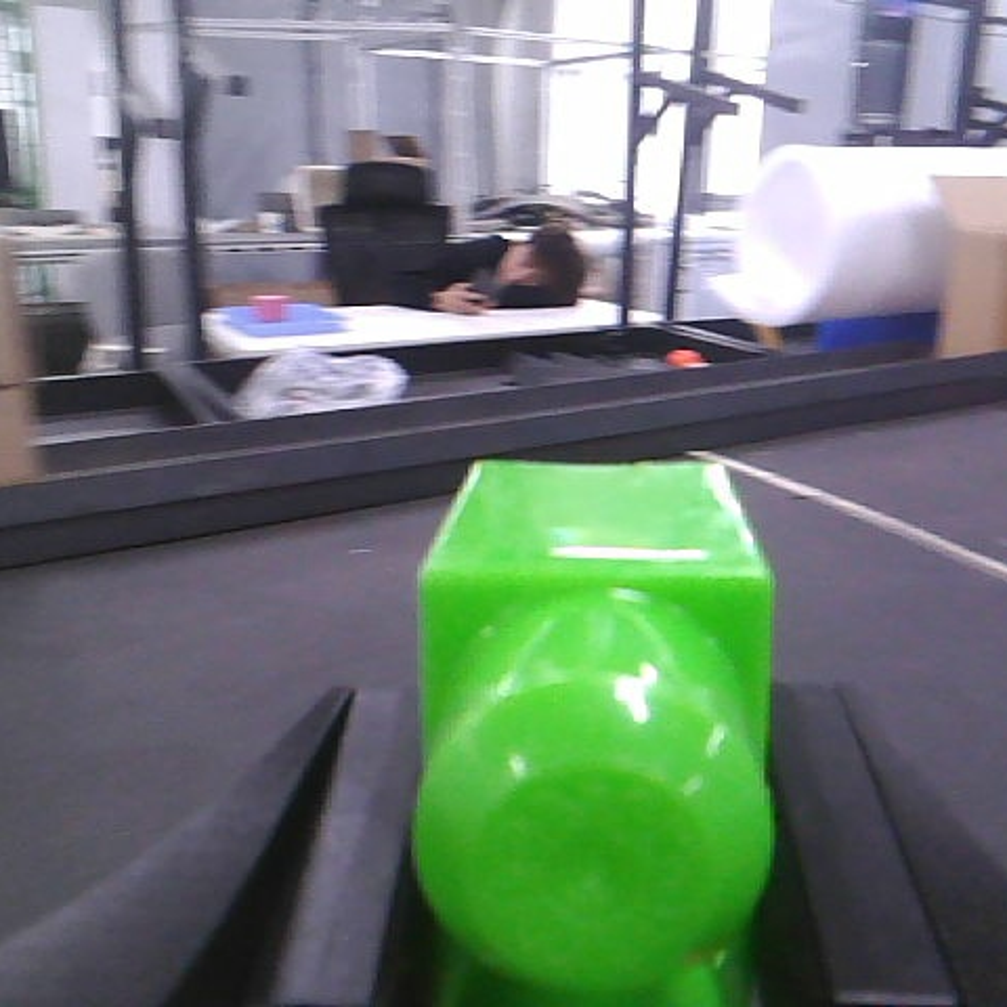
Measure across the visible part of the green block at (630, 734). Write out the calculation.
Actual size ≈ 3.1 cm
Edge pixels: (422, 734), (768, 734)
Size in pixels = 768 − 422 = 346 px
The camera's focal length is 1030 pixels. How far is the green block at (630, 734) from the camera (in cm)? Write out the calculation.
Distance = focal length × actual size ÷ size in pixels = 1030 × 3.1 ÷ 346 = 9.2 cm
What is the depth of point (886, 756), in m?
0.10
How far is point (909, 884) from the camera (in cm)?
8.2
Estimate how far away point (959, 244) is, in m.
1.80
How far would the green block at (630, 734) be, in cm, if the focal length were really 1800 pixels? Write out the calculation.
Distance = focal length × actual size ÷ size in pixels = 1800 × 3.1 ÷ 346 = 16.1 cm
